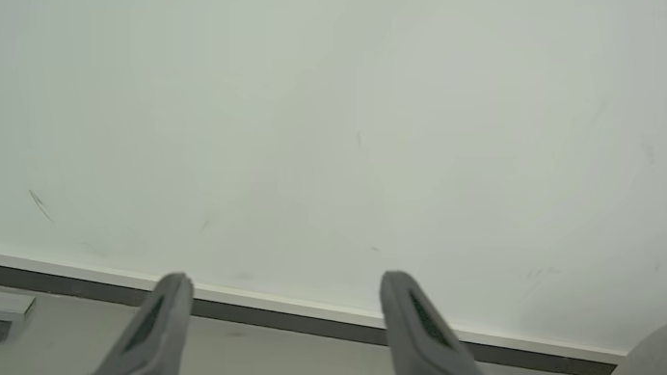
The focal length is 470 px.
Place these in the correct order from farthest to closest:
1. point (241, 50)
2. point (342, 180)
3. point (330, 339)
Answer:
1. point (330, 339)
2. point (342, 180)
3. point (241, 50)

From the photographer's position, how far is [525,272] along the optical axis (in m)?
0.816

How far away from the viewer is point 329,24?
635mm

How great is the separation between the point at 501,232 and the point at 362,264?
8.84 inches

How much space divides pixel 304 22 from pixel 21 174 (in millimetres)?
473

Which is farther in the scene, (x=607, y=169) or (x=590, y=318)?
(x=590, y=318)

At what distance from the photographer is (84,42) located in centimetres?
60.7

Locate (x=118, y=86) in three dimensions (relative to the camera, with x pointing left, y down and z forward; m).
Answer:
(0.295, -0.140, 0.633)

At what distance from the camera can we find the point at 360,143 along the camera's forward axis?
0.700m

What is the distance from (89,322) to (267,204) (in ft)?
1.166

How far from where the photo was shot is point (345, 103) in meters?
0.675

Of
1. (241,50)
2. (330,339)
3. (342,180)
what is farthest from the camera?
(330,339)

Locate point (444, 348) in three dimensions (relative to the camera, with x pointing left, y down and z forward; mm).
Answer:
(-20, 28, 83)

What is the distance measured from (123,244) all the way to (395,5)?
0.532 m

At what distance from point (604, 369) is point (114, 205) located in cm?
94.1

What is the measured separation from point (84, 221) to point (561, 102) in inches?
28.60

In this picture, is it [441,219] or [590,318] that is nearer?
[441,219]

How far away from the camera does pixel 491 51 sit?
2.195 feet

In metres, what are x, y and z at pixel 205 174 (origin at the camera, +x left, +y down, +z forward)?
(0.191, -0.021, 0.693)

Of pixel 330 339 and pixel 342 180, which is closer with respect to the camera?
pixel 342 180

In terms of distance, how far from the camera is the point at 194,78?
0.640m

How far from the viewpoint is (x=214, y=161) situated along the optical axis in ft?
2.255

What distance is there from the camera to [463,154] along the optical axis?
0.723 metres
